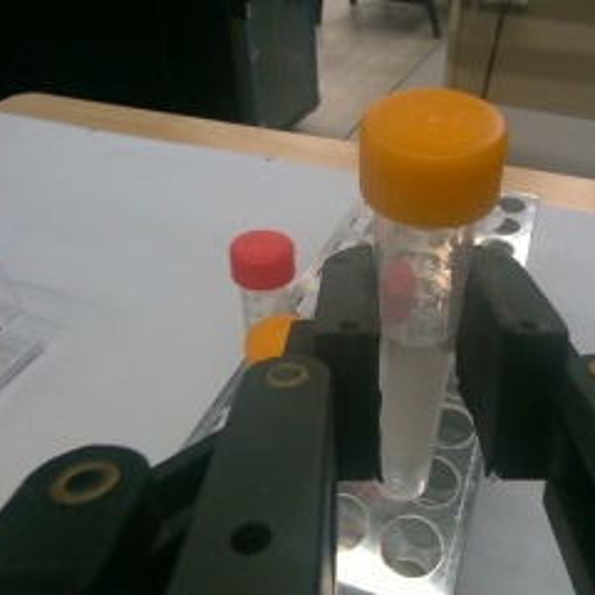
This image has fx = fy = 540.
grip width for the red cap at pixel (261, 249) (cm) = 2.0
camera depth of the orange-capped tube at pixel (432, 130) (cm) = 6.6
